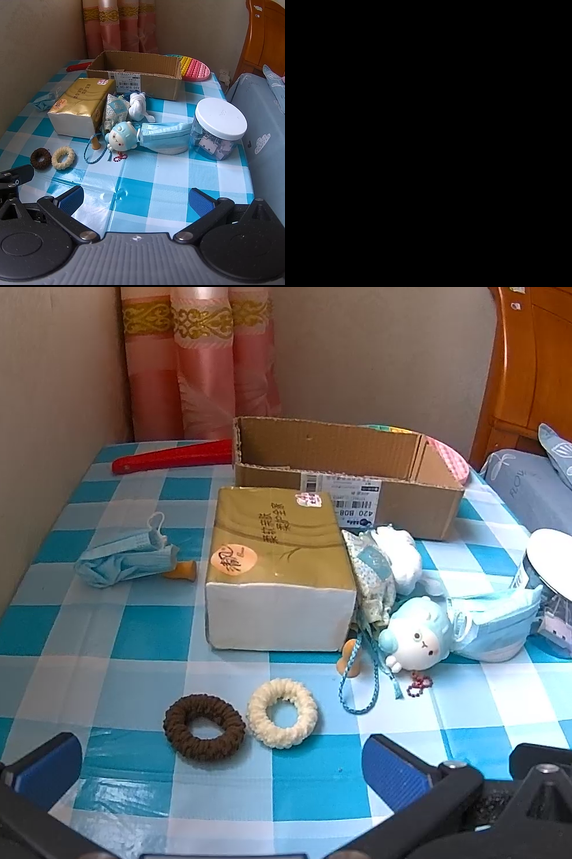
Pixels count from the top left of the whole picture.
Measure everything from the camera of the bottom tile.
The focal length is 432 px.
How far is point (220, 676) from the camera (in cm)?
29.0
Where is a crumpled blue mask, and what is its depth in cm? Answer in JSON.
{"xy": [123, 556], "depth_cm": 33.2}
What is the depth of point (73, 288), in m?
0.376
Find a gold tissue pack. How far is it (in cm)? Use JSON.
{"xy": [278, 570], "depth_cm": 26.8}
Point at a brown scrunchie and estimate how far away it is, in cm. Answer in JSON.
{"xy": [204, 736], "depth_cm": 25.6}
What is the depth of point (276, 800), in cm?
22.7
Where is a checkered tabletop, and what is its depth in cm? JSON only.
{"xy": [135, 628], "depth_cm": 32.2}
